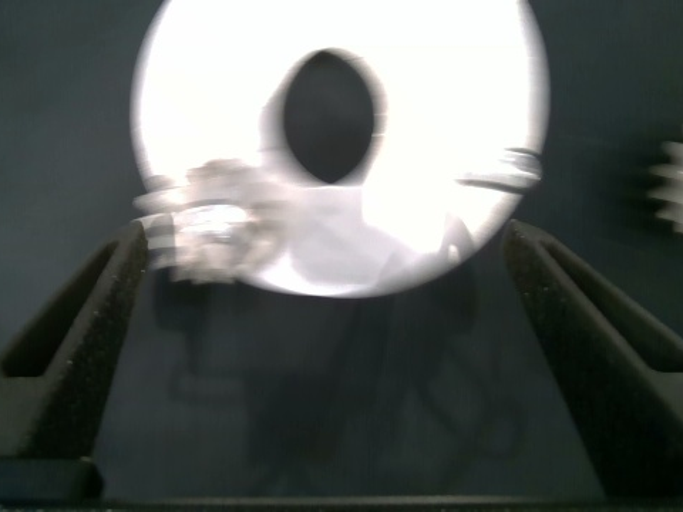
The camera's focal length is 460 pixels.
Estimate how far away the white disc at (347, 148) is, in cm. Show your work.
Real span ≈ 15.1 cm
Edges: (135, 148), (539, 148)
Apparent span = 539 - 135 = 404 px
Depth = focal length * real span / apparent span = 460 * 15.1 / 404 = 17.2 cm
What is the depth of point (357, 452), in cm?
20.1
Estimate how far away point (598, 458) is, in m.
0.09
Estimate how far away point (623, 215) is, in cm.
17.1
